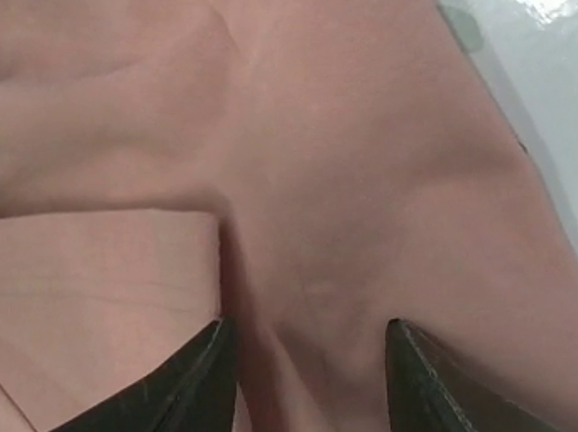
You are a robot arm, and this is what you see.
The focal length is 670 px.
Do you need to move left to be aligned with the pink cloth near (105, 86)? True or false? True
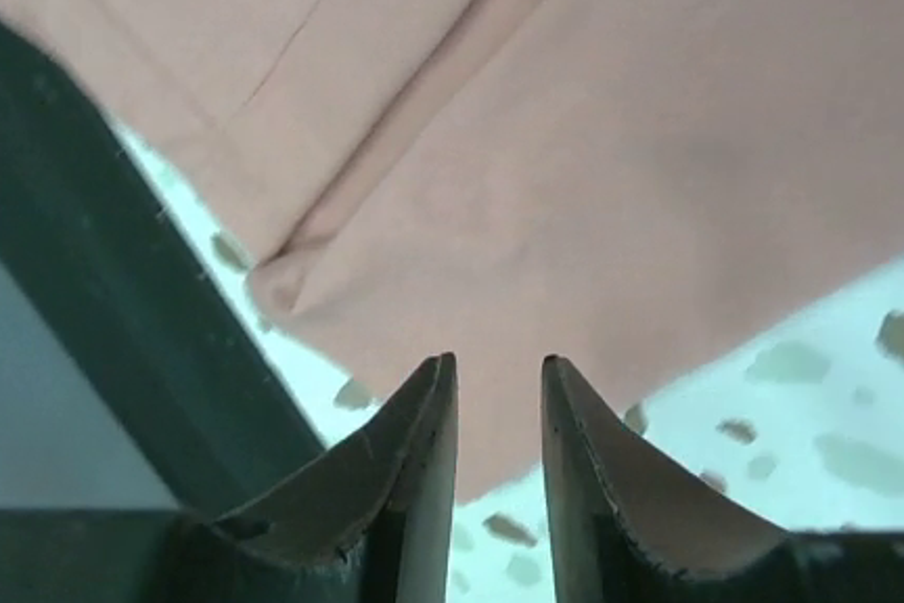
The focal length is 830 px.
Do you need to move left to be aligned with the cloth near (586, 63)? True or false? False
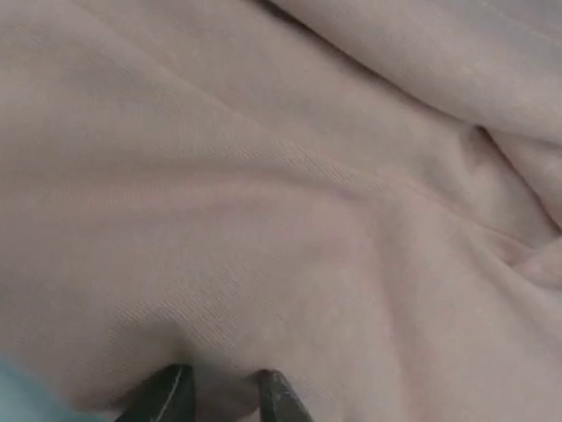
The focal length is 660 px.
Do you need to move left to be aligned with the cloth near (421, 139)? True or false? False
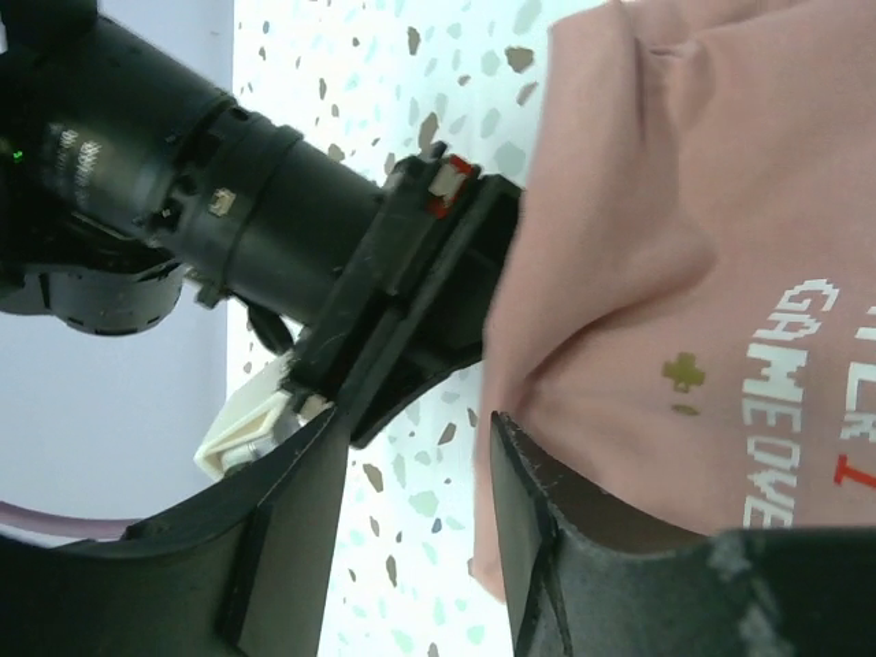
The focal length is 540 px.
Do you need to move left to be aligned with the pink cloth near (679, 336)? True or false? False
